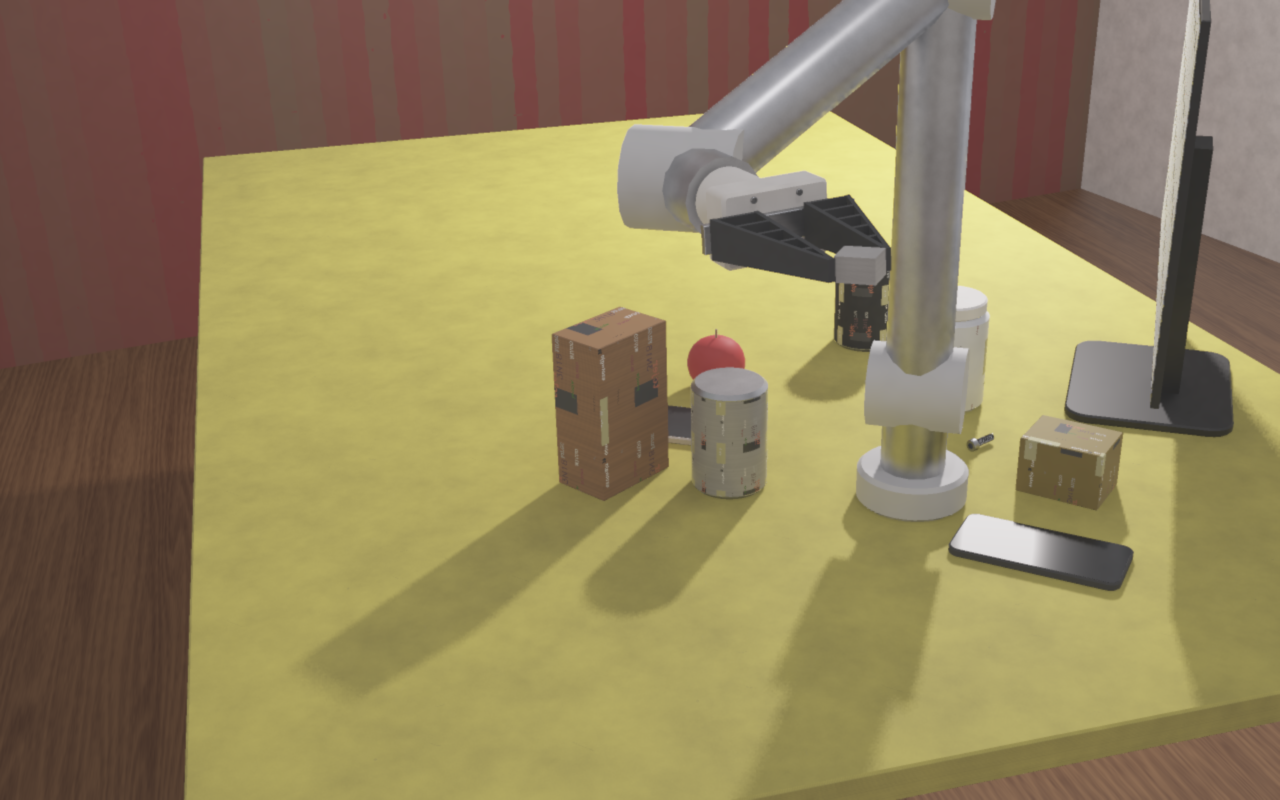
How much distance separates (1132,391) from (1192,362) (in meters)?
0.119

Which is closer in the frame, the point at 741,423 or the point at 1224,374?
the point at 741,423

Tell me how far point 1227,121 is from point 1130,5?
0.596m

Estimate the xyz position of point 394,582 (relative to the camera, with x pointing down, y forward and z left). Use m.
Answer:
(0.160, 1.279, 0.216)

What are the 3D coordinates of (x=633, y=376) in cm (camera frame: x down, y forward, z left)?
(-2.2, 138.8, 0.6)

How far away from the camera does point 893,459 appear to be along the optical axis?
1358 mm

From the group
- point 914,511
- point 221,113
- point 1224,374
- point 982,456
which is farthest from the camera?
point 221,113

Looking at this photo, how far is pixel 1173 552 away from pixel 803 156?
1.383 metres

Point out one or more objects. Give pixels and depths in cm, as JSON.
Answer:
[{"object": "can", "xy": [729, 433], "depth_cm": 137.0}, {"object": "bolt", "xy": [979, 442], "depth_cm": 148.4}]

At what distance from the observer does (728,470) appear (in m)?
1.386

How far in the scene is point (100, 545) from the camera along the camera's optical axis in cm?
319.4

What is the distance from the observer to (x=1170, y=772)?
2413 mm

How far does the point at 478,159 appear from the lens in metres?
2.578

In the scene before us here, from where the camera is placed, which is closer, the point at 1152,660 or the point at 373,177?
the point at 1152,660

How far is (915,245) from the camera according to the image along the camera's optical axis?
126.5 centimetres

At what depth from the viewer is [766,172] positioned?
8.055ft

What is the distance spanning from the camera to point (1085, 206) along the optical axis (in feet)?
17.343

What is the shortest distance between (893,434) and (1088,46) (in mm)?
4357
